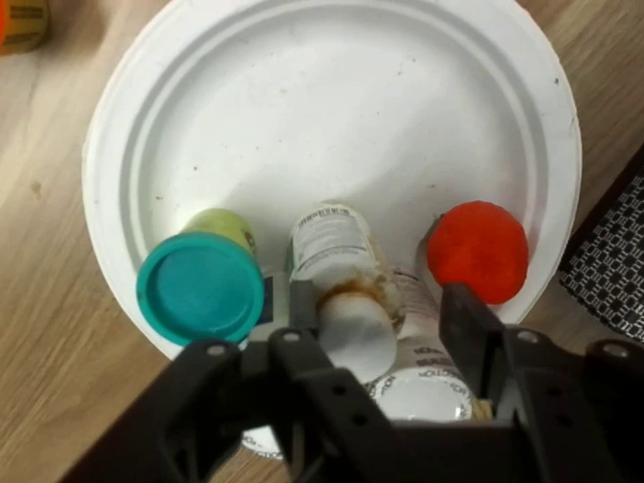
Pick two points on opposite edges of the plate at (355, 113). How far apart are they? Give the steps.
Actual size ≈ 21.4 cm
Edges: (82, 188), (580, 136)
Apparent size = sqrt((580 - 82)^2 + (188 - 136)^2) = 501 px
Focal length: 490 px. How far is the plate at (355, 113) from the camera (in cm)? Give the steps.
Distance from the camera = focal length * actual size / apparent size = 490 * 21.4 / 501 = 20.9 cm
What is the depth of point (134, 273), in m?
0.23
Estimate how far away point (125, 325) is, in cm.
26.4
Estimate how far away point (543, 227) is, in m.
0.23
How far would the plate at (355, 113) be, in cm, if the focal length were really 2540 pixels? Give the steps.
Distance from the camera = focal length * actual size / apparent size = 2540 * 21.4 / 501 = 108.5 cm
